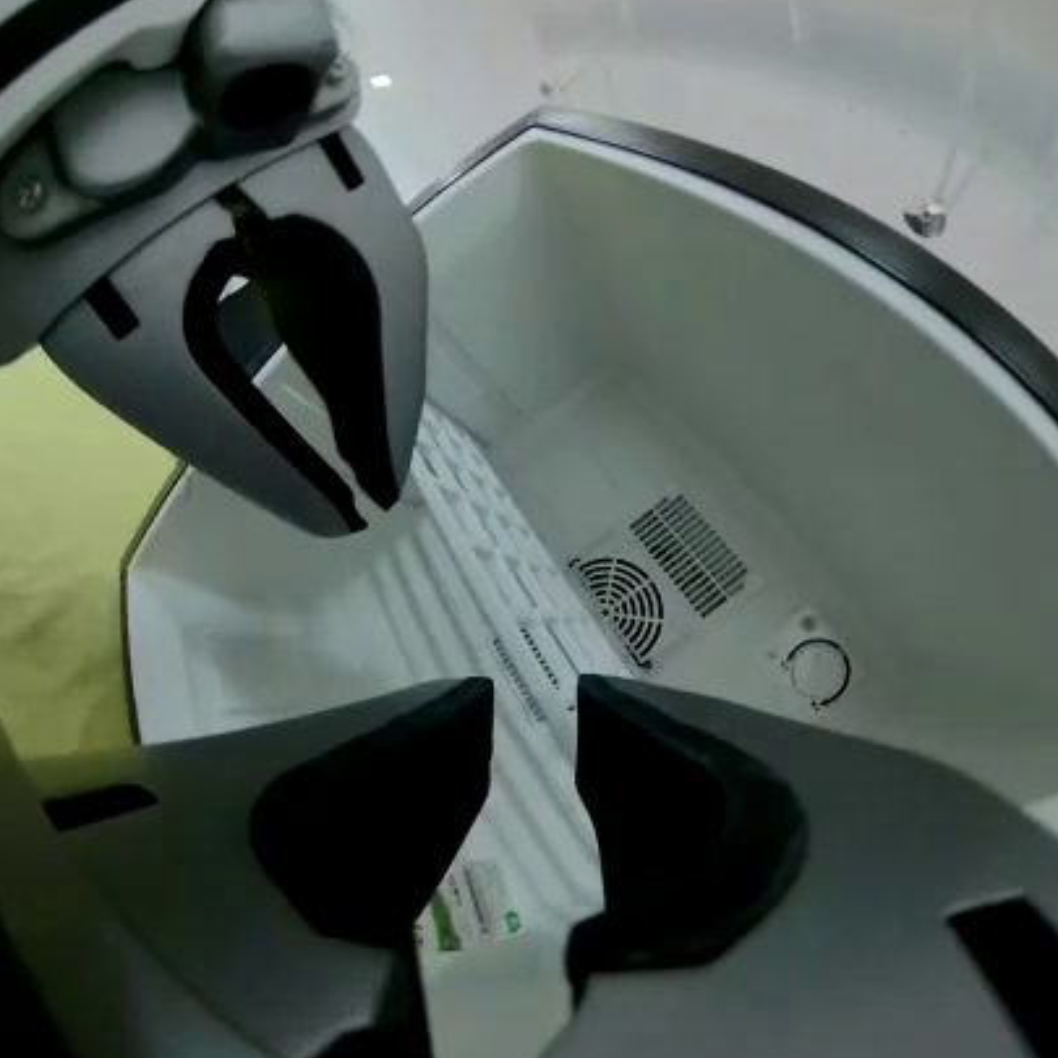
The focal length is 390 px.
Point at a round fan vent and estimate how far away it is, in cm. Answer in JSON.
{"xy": [625, 596], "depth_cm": 28.1}
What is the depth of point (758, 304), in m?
0.133
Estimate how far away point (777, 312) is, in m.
0.127
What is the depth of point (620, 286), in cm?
22.4
